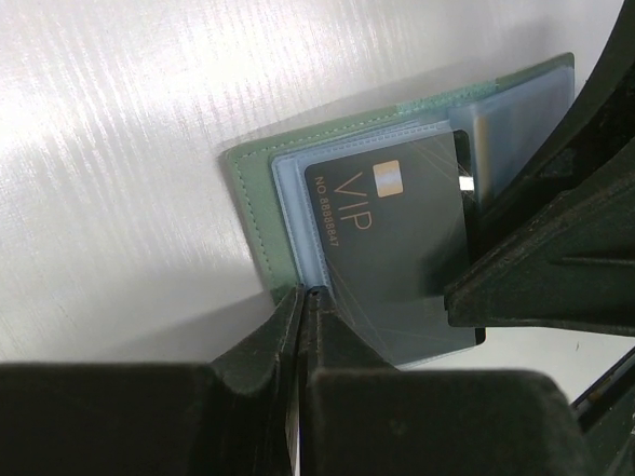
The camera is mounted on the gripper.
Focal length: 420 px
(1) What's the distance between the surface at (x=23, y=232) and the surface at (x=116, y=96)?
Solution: Approximately 4.4 centimeters
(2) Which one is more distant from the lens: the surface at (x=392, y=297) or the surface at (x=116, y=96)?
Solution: The surface at (x=392, y=297)
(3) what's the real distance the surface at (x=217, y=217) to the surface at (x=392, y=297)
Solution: Approximately 6.8 centimeters
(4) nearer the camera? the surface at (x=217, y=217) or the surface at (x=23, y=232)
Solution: The surface at (x=23, y=232)
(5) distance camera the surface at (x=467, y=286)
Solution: Approximately 13.2 centimeters
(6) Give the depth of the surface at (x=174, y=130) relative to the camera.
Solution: Approximately 12.7 centimeters
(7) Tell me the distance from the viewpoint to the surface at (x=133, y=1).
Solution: Approximately 11.8 centimeters
